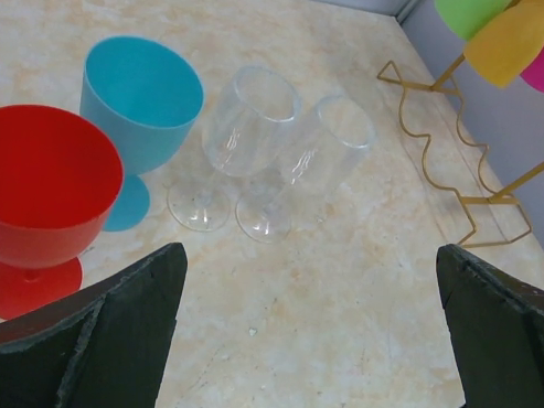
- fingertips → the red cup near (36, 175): 22.0 cm
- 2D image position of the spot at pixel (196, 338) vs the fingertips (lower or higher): lower
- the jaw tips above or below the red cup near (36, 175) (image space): below
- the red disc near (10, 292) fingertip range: 30.2 cm
